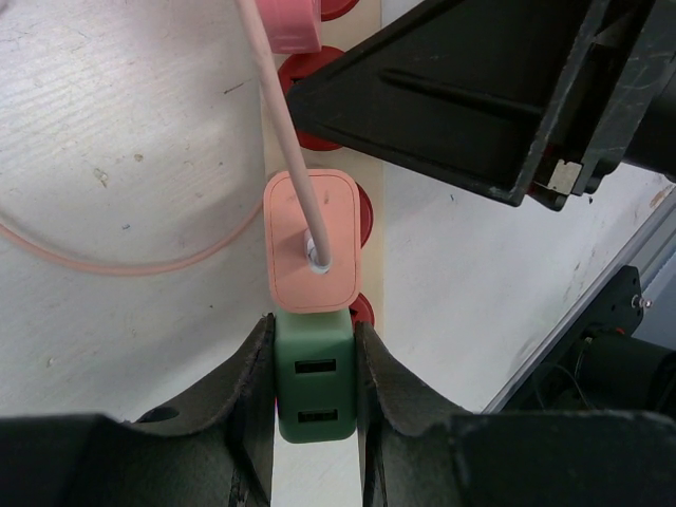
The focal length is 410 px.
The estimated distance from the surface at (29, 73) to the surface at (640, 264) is 48.7 cm.
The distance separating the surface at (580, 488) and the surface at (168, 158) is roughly 16.7 cm.
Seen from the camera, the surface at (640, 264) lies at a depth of 40.6 cm.
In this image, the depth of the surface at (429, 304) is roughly 25.7 cm.
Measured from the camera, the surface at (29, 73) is 13.4 cm away.
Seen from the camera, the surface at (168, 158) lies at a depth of 16.2 cm.
